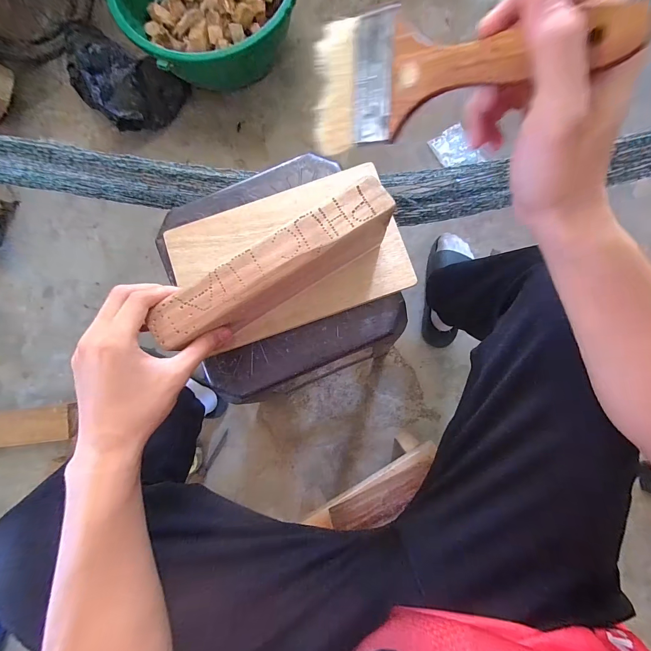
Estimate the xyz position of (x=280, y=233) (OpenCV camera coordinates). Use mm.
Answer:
(-39, -80, 279)

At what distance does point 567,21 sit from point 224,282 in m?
0.256

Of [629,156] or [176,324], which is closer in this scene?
[176,324]

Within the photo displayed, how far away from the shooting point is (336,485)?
787 millimetres

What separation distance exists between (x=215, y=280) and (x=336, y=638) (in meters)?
0.374

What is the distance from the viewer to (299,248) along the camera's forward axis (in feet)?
0.907

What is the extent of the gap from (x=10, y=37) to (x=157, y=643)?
4.596 feet

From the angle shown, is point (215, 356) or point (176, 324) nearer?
point (176, 324)

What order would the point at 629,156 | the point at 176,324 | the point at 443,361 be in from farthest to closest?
the point at 443,361, the point at 629,156, the point at 176,324

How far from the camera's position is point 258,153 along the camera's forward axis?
0.911m

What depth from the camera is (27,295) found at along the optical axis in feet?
2.933

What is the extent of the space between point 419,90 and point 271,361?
0.290 metres

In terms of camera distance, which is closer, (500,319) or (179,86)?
(500,319)

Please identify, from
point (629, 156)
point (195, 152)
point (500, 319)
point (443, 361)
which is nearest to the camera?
point (500, 319)

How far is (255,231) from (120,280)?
0.722 meters

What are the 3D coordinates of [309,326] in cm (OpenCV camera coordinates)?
(-2.0, 0.2, 38.2)

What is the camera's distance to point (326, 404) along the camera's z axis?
2.665ft

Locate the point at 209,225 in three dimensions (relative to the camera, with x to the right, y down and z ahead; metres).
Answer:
(-0.140, -0.120, 0.384)

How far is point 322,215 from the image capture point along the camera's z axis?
0.280 metres

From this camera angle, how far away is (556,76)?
0.155 metres

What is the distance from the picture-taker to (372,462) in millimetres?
789

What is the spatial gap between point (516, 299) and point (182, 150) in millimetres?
960

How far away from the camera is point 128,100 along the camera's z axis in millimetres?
875
